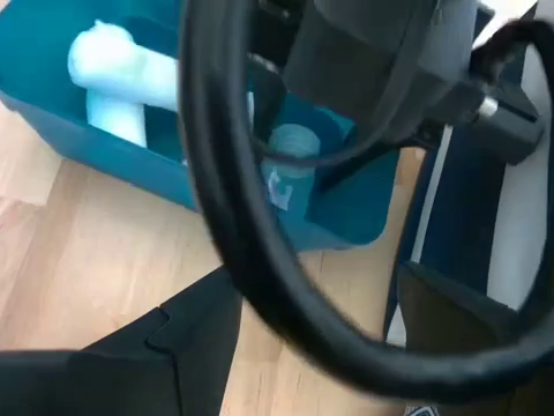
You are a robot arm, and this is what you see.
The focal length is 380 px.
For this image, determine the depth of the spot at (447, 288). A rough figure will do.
3 in.
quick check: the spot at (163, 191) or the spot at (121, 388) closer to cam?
The spot at (121, 388).
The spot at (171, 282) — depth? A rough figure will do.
8 in.
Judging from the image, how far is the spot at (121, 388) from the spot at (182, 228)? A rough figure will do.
7 in.
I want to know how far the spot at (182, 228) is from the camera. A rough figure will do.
9 in.
